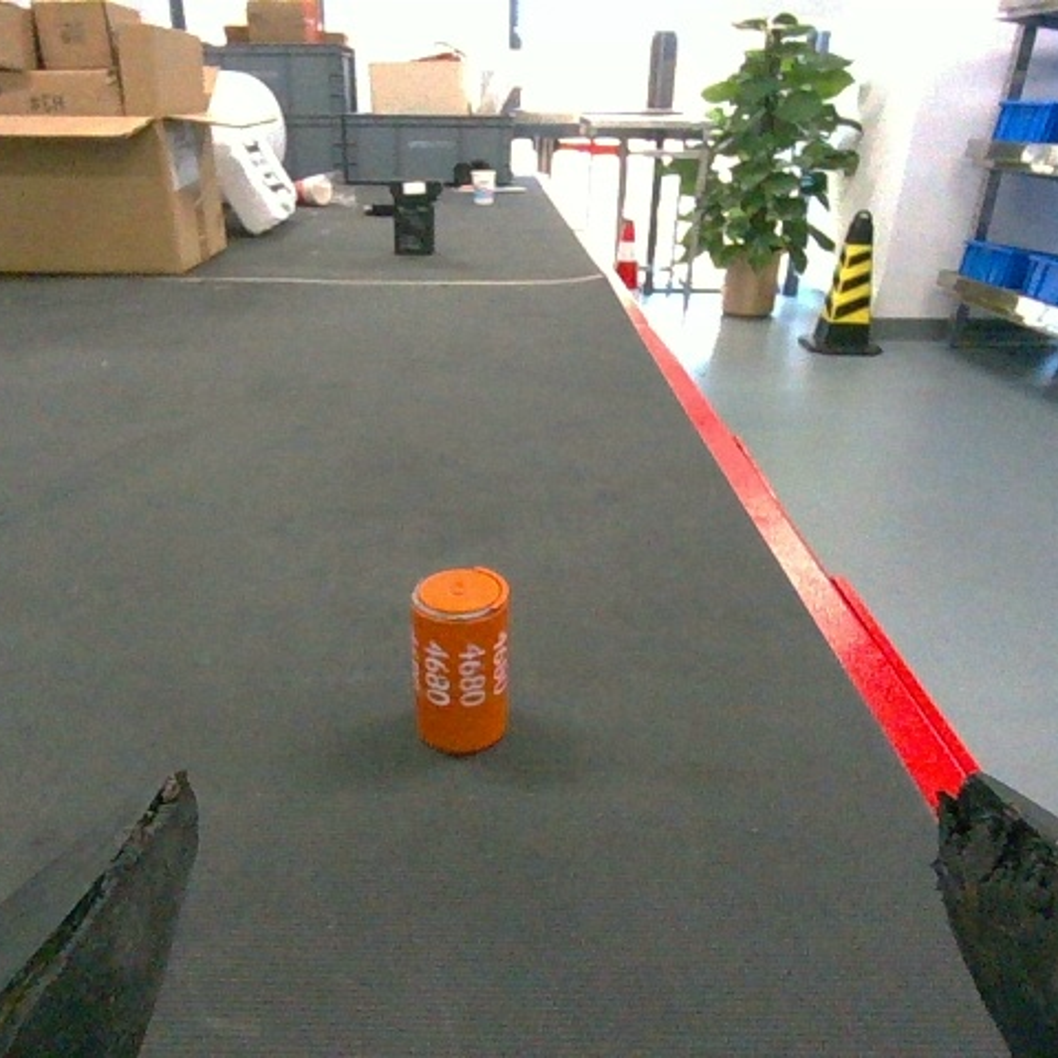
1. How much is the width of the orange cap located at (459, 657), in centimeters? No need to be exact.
4
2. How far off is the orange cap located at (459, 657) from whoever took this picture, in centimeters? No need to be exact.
39
